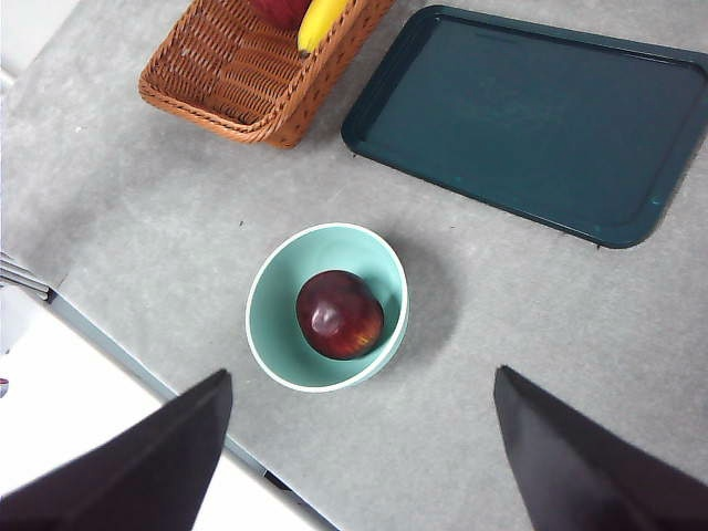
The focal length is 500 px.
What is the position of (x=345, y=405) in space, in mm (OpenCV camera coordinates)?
(-13, 104, 365)

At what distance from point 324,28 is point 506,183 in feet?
0.712

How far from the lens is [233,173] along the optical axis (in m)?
0.489

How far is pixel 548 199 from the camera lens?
1.194 feet

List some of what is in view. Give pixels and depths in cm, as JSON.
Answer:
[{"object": "bowl", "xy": [268, 313], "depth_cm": 38.0}, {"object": "dark teal tray", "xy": [531, 116], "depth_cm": 39.4}]

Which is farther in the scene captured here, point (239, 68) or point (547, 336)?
point (239, 68)

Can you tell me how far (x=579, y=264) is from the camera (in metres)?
0.344

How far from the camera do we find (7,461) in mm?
452

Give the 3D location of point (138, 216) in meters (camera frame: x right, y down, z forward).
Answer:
(-0.229, -0.049, 0.511)

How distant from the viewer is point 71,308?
50.1 centimetres

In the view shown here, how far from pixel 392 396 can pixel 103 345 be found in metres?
0.288

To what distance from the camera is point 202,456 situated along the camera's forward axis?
104mm

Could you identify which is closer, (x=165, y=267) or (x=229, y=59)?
(x=165, y=267)

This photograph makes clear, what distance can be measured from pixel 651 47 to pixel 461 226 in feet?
0.639

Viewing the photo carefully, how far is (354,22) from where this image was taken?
0.445m

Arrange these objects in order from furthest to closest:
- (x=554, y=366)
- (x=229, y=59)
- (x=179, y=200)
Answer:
(x=229, y=59), (x=179, y=200), (x=554, y=366)

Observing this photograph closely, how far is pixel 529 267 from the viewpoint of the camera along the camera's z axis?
1.166ft

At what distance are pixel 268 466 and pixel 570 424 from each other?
319 millimetres
